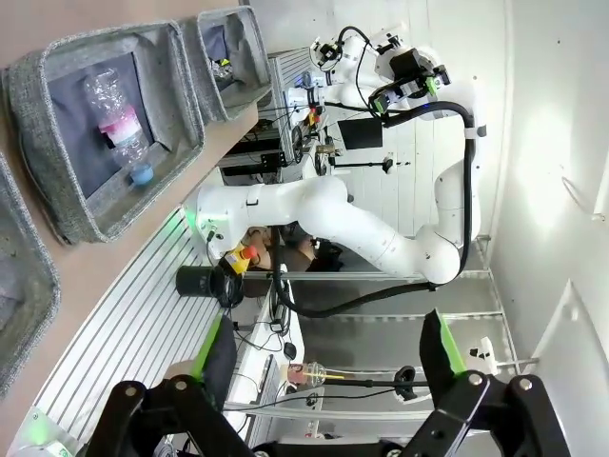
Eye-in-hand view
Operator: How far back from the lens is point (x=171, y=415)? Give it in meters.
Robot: approx. 0.09 m
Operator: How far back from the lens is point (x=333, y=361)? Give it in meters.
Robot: approx. 3.01 m
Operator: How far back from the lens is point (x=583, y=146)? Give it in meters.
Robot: approx. 1.69 m
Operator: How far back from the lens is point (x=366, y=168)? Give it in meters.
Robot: approx. 3.61 m
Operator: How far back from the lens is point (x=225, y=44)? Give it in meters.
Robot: approx. 0.73 m
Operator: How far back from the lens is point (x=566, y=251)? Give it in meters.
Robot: approx. 1.99 m
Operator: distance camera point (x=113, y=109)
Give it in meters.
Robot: approx. 0.36 m
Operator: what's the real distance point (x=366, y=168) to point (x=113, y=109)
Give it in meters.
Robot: approx. 3.41 m
